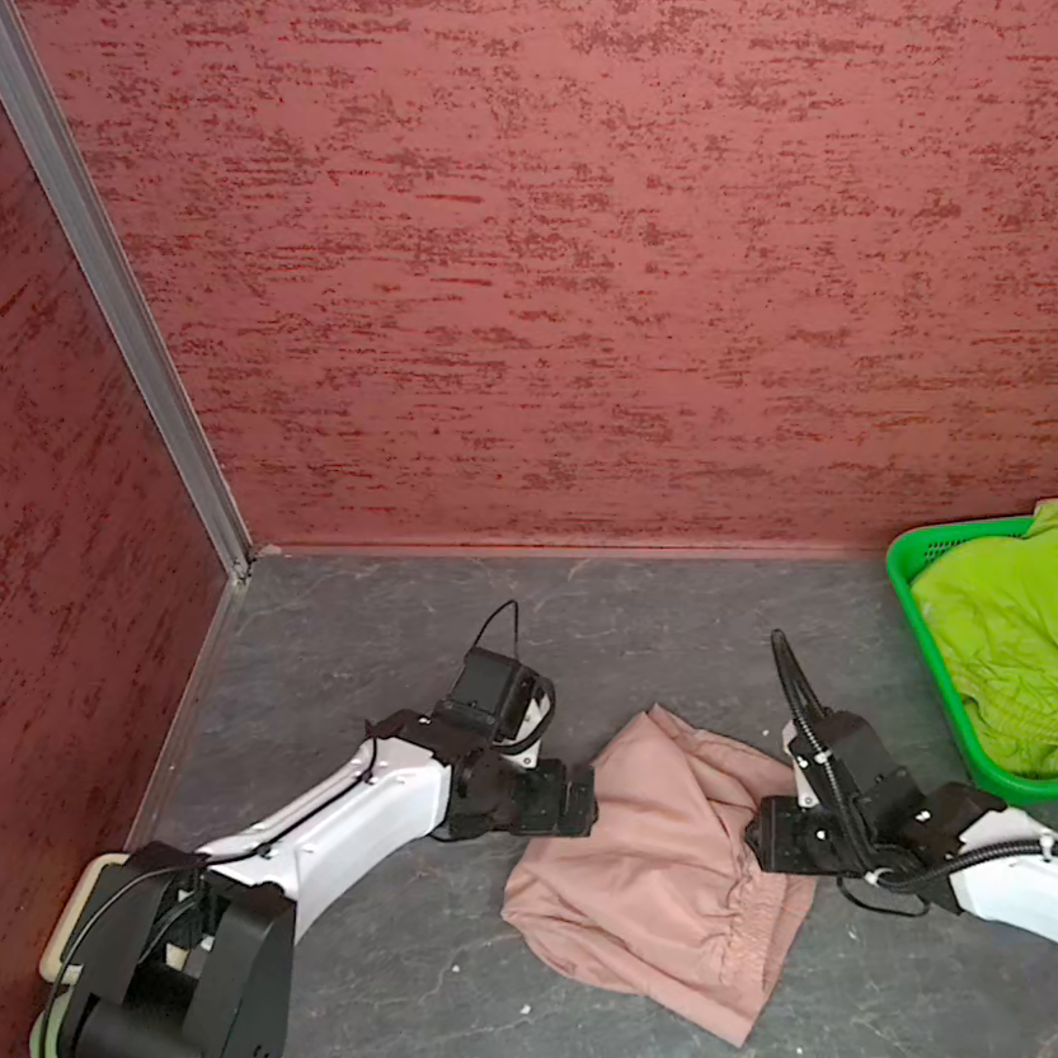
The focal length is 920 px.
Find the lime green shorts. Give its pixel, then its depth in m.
(1057, 642), 1.089 m
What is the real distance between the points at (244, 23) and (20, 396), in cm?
38.3
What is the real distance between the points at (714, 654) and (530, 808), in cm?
39.5
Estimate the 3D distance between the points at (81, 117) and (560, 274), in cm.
45.8
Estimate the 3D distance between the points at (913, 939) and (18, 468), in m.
0.952
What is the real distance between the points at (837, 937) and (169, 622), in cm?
85.2
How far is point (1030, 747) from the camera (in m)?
1.021
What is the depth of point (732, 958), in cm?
83.7
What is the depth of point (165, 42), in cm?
79.7
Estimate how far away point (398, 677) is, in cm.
110.8
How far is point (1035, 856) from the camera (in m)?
0.569
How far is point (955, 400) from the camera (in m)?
1.084
